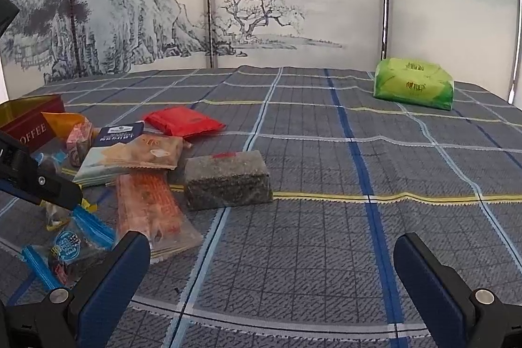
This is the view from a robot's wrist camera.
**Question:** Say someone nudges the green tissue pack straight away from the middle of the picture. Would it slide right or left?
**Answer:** Right.

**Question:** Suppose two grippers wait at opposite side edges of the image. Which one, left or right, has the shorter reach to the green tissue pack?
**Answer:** Right.

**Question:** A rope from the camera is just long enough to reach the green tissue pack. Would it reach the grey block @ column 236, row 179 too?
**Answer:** Yes.

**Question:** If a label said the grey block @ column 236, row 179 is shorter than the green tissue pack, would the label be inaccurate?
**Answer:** No.

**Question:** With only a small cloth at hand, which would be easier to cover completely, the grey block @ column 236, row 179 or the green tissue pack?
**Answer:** The grey block.

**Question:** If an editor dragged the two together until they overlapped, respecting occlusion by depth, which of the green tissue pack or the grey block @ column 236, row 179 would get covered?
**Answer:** The green tissue pack.

